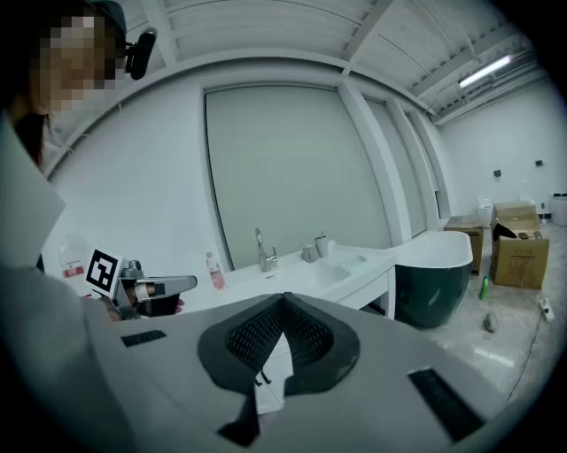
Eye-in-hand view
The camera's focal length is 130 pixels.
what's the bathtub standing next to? it's standing next to the end of the white sink counter.
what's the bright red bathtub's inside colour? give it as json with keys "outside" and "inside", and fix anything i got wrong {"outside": "dark green, not bright red", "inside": "white"}
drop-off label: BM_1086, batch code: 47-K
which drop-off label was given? the drop-off label is BM_1086.
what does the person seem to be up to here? they seem to be using hand-held grippers to handle things around a bathroom sink counter, though the exact task isn't clear.
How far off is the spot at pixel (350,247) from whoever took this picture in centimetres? 75.8cm, roughly.
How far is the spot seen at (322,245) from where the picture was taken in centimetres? Looks like 76.4cm.
